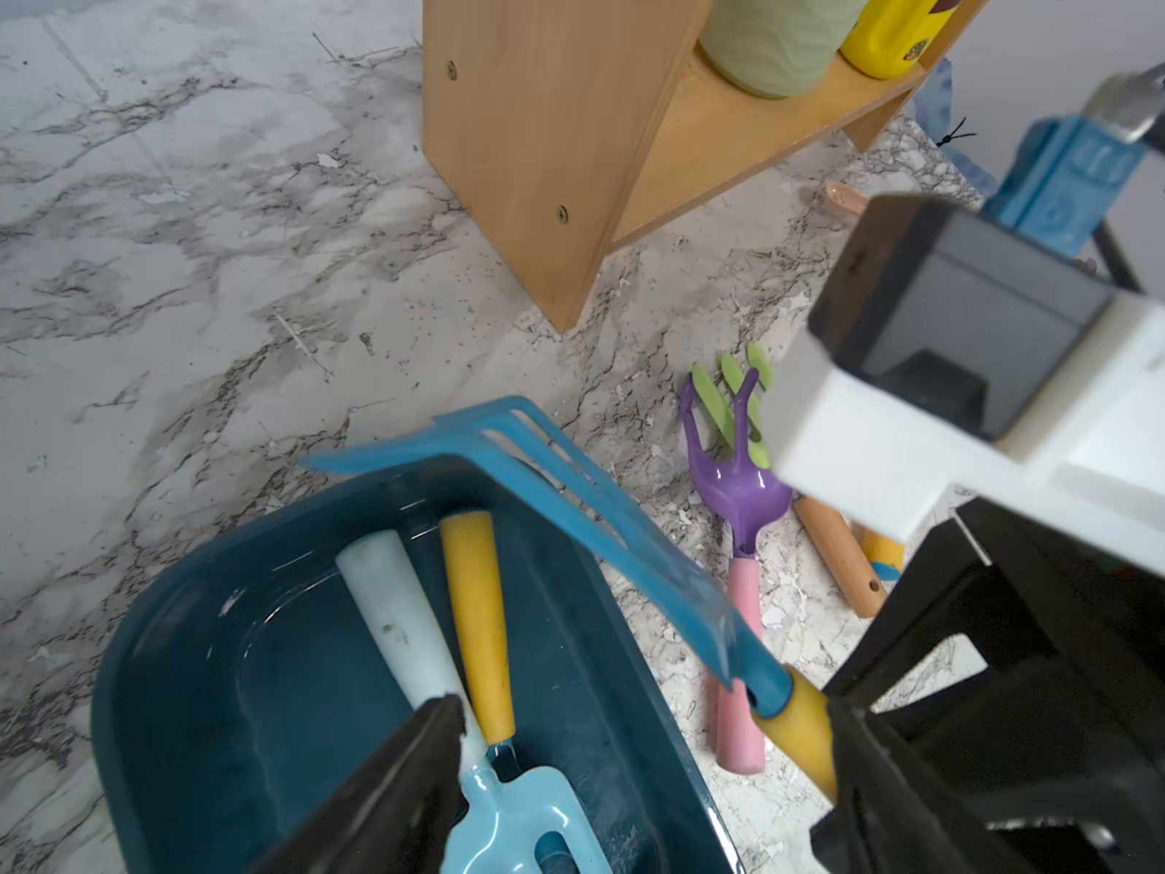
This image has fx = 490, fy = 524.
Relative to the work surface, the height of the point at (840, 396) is 8.8 in.
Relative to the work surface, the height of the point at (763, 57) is 4.0 in.
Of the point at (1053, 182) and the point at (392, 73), the point at (1053, 182) is higher.
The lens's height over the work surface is 11.0 in.
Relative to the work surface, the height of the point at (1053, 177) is 9.6 in.
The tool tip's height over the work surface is 7.0 in.
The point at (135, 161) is 0.0 in above the work surface.
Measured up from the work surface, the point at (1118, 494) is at 9.0 in.
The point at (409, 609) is 1.7 in above the work surface.
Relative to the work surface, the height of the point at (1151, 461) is 9.1 in.
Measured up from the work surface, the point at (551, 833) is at 0.7 in.
